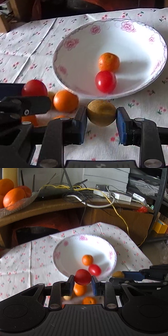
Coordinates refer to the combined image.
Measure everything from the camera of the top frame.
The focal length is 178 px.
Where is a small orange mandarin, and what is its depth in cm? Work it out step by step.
Pixel: (109, 62)
Endpoints: (98, 61), (119, 63)
Size in the image = √((119 - 98)² + (63 - 61)²) = 21 px
Actual size ≈ 3.2 cm
Depth = focal length × actual size / size in the image = 178 × 3.2 / 21 = 27.1 cm
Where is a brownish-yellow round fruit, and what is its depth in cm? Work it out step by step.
Pixel: (101, 113)
Endpoints: (101, 99), (101, 126)
Size in the image = 126 - 99 = 27 px
Actual size ≈ 2.1 cm
Depth = focal length × actual size / size in the image = 178 × 2.1 / 27 = 13.8 cm
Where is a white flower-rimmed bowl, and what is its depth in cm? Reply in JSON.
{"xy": [75, 37], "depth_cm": 31.5}
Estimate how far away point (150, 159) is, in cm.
6.0
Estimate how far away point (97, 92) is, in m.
0.240
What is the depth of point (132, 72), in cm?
26.5
